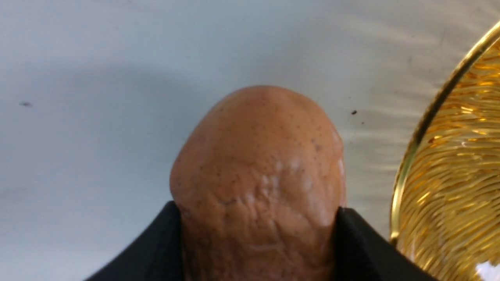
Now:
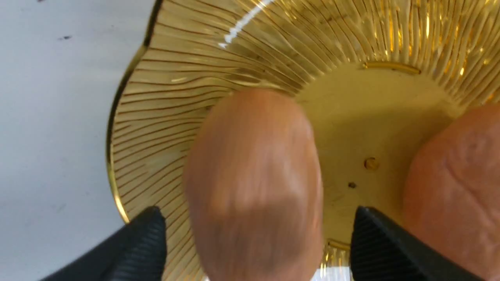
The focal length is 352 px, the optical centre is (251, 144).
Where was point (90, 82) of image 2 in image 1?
[332, 46]
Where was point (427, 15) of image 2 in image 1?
out of view
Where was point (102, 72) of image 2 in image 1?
[353, 36]
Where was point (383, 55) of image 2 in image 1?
out of view
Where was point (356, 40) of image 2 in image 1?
out of view
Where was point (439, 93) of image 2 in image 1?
out of view
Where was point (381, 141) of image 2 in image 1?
out of view
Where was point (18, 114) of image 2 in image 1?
[219, 64]
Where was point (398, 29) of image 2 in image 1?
out of view
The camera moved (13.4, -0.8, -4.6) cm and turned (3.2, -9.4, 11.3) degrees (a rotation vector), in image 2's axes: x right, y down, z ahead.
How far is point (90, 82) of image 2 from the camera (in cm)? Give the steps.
Same point in image 1: (332, 46)
Lens distortion: small
With the camera's turn undone = (332, 46) rotated by (-3.2, 9.4, -11.3) degrees = (374, 42)
Parallax in x = 374 - 90 = 284 px
Pixels from centre = 374 - 251 = 123 px
Depth = (focal length * move right - pixels from centre * move ahead) / parallax = (352 * 13.4 - 123 * (-4.6)) / 284 = (4716.8 - (-565.8)) / 284 = 5282.6 / 284 = 18.6 cm
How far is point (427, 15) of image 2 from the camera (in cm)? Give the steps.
Same point in image 1: out of view, so can't triangulate
Depth ~ 15.9 cm
